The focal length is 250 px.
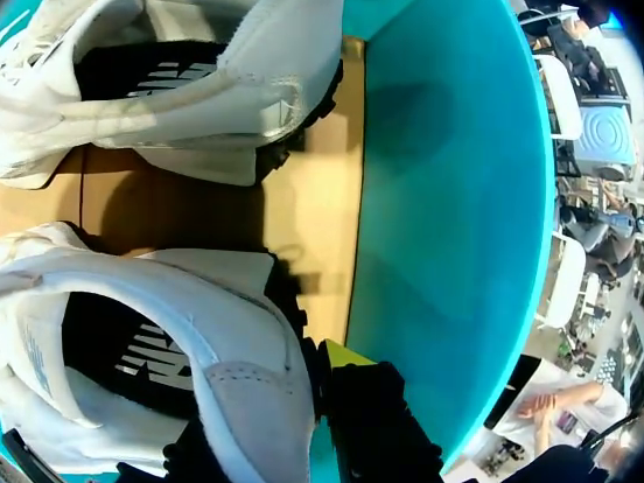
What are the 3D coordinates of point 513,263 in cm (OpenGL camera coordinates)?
(7.2, -0.7, -7.1)

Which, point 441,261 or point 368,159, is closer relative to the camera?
point 441,261

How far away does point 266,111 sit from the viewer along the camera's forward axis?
6.9cm

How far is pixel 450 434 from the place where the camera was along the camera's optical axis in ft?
0.263

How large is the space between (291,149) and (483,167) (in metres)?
0.117

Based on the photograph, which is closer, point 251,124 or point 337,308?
point 251,124

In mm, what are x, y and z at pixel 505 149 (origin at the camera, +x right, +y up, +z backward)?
(72, 36, -71)

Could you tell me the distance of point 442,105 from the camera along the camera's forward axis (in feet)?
0.327

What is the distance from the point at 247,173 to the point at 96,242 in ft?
0.392

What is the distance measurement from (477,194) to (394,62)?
110mm

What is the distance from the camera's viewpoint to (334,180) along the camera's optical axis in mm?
168

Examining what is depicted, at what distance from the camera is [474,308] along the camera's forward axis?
0.285 ft

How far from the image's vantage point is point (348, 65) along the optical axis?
6.23 inches

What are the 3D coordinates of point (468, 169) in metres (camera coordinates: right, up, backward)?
(0.065, 0.031, -0.091)

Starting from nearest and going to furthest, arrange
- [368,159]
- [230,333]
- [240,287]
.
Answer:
[230,333] < [240,287] < [368,159]

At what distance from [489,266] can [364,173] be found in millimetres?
115

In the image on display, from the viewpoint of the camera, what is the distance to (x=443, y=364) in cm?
9.7

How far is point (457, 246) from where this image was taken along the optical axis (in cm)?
9.9

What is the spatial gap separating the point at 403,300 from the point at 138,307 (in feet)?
0.418

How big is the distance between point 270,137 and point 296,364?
8.6 cm

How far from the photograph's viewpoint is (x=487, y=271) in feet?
0.272

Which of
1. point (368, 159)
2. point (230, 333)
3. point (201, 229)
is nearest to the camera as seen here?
point (230, 333)

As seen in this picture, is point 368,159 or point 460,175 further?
point 368,159
